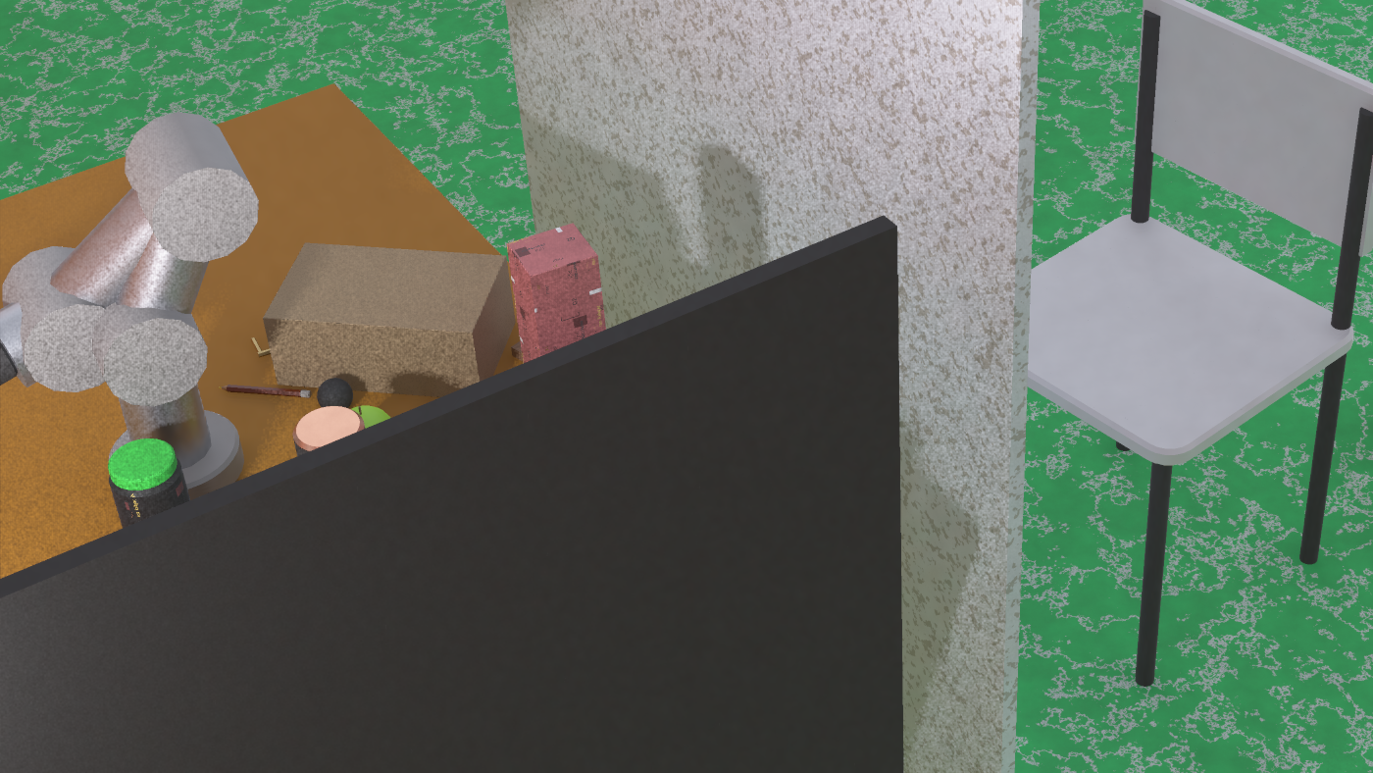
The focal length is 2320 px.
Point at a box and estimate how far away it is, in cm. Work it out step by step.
Position in the image: (555, 290)
Edge pixels: (514, 297), (600, 285)
Apparent size = √((600 - 514)² + (297 - 285)²) = 87 px
Actual size ≈ 9.6 cm
Distance from the camera = focal length · actual size / apparent size = 2320 · 9.6 / 87 = 256.0 cm
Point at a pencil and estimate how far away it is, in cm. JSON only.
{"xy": [267, 390], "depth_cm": 261.4}
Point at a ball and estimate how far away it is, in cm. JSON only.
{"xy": [334, 393], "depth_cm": 255.8}
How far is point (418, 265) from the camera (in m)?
2.63
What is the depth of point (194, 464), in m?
2.48
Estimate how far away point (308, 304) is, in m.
2.58
